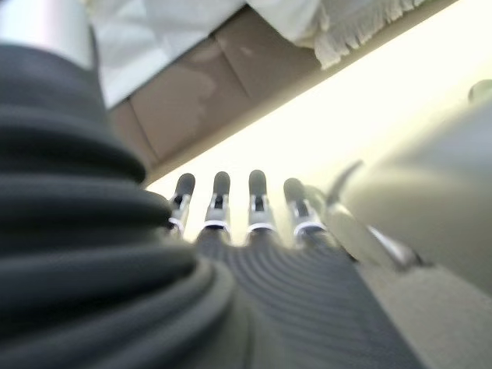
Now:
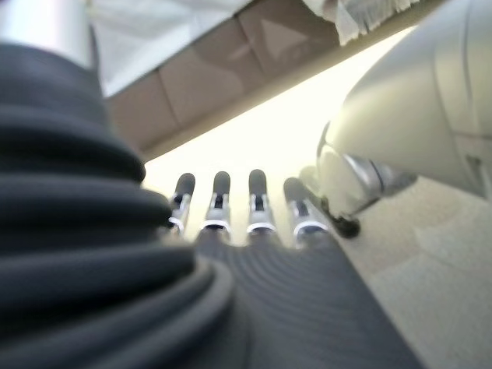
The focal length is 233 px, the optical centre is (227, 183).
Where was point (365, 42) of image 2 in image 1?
[355, 54]
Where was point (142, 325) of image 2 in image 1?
on the gripper
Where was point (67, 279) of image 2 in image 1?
on the gripper
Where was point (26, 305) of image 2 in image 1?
on the gripper
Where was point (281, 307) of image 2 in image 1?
on the gripper
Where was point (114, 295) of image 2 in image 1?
on the gripper
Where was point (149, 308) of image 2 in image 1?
on the gripper
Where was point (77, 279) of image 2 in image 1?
on the gripper
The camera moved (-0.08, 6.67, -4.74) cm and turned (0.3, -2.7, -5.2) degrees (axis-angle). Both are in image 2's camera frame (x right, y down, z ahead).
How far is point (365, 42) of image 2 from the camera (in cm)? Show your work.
Same point in image 1: (355, 54)
Lens distortion: small
Without the rotation = (355, 54) rotated by (-0.3, 2.7, 5.2) degrees = (381, 65)
Disparity in y = 65 - 42 = 23 px
Pixels from centre = 65 - 183 = -118 px
Depth = (focal length * move down - pixels from centre * move ahead) / disparity = (233 * 6.67 - (-118) * (-4.74)) / 23 = (1554.11 - 559.32) / 23 = 994.79 / 23 = 43.3 cm
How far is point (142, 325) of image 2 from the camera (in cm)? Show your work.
Same point in image 1: it moves with the camera, so can't triangulate
Depth by eye ~ 4.9 cm
